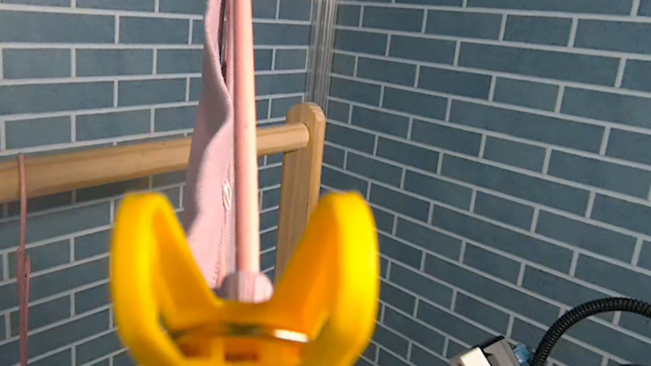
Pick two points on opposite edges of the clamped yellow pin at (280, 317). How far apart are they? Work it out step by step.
Actual span ≈ 3.3 cm
Edges: (115, 318), (375, 317)
Apparent span = √((375 - 115)² + (318 - 317)²) = 260 px
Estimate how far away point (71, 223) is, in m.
0.75
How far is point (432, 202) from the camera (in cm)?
90.4
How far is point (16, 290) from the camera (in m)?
0.72
